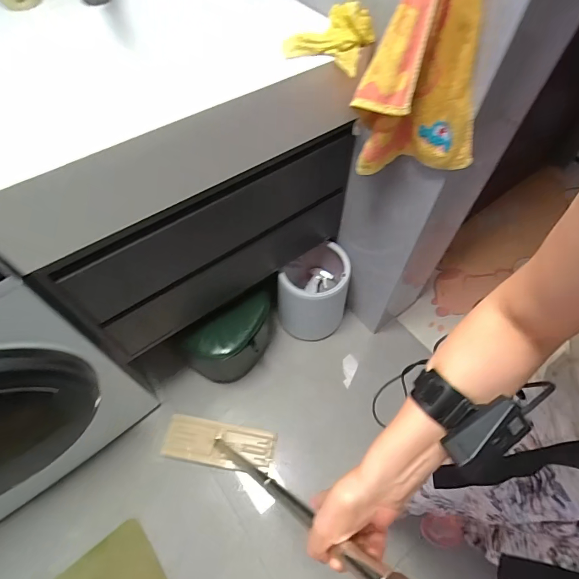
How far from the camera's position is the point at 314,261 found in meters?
1.252

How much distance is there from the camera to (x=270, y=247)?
1.094m

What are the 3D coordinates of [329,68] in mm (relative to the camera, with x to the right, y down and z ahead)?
(71, -390, 620)

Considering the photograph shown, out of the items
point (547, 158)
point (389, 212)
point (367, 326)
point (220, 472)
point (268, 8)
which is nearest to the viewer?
point (268, 8)

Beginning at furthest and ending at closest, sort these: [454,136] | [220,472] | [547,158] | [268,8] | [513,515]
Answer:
[547,158] > [220,472] > [268,8] > [454,136] > [513,515]

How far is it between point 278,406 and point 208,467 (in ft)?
0.950

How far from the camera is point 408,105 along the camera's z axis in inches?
22.34

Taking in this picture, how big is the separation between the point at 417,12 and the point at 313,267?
0.836 metres

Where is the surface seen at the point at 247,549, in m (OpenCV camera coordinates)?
(-0.108, 0.670, 0.964)

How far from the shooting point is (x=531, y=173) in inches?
64.30

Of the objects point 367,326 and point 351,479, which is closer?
point 351,479

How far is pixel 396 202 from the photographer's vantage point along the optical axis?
0.915 metres

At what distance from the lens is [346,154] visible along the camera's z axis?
32.40 inches

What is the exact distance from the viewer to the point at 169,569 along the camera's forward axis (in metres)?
0.957

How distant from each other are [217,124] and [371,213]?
524mm

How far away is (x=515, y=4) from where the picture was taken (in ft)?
1.464

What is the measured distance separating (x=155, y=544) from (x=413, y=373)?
836 millimetres

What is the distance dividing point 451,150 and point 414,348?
2.687 ft

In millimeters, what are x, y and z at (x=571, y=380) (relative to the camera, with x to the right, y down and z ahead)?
(285, 91, 362)

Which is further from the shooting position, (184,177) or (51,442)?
(51,442)

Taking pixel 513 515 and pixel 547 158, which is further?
pixel 547 158

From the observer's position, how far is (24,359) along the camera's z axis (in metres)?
0.630

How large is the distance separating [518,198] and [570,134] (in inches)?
12.86
